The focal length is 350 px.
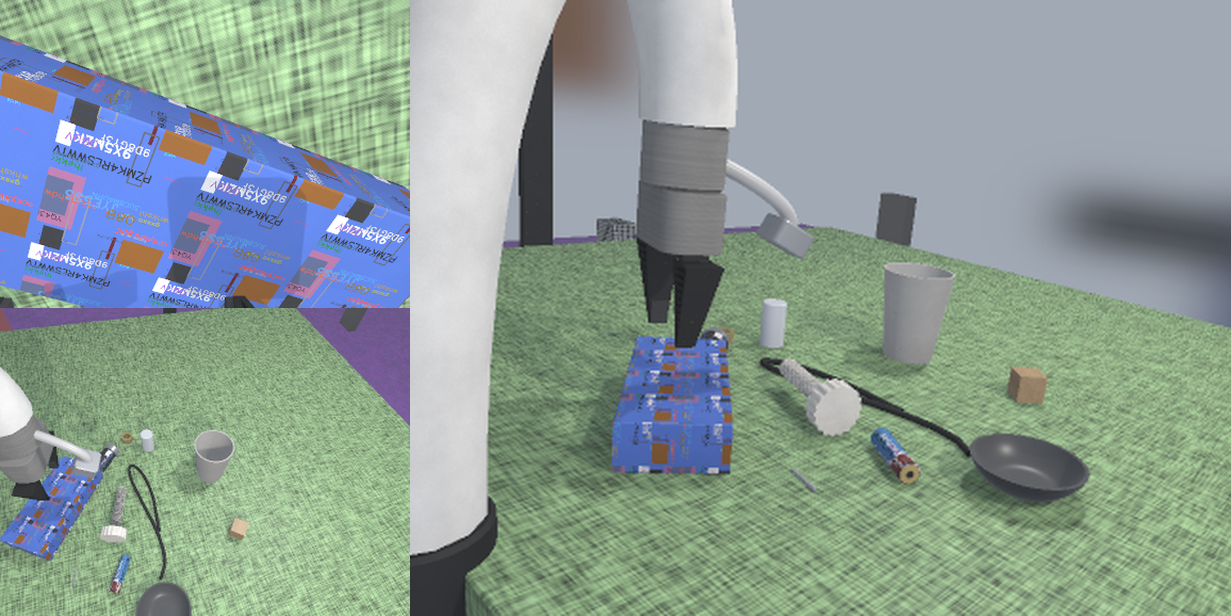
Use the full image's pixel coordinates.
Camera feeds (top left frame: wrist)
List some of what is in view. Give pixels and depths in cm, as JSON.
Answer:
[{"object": "box", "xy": [155, 205], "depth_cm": 12.7}]

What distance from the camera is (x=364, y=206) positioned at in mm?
135

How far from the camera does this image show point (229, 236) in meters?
0.135

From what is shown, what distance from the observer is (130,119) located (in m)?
0.113

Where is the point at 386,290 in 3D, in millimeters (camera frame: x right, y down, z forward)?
(77, 58, 154)

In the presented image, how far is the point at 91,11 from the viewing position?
13.8 cm

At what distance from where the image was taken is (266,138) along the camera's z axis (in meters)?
0.158

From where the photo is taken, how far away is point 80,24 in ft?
0.457

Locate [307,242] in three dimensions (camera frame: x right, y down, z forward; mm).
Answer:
(40, 35, 140)

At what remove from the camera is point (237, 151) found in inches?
4.94

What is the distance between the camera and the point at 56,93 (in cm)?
10.8
